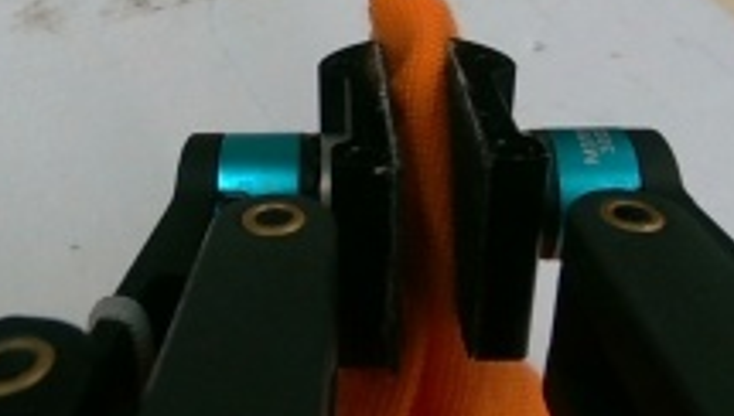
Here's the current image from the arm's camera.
Please compare pixel column 602, row 192 and the orange cloth located at column 414, row 131 and say which is nearer to the camera.
A: the orange cloth located at column 414, row 131
B: pixel column 602, row 192
B
Please compare pixel column 90, row 260 and pixel column 715, row 97 and say which is nearer to the camera.
A: pixel column 715, row 97
B: pixel column 90, row 260
B
Please compare pixel column 131, row 219 and pixel column 298, row 216 and say which is nearer to the camera.
A: pixel column 298, row 216
B: pixel column 131, row 219
A
Please compare pixel column 18, row 56 and pixel column 633, row 39 and say which is nearer to the camera.
A: pixel column 633, row 39
B: pixel column 18, row 56
B
dist the orange cloth located at column 414, row 131 to pixel column 131, row 219?
A: 236mm
B: 362mm
C: 154mm
C
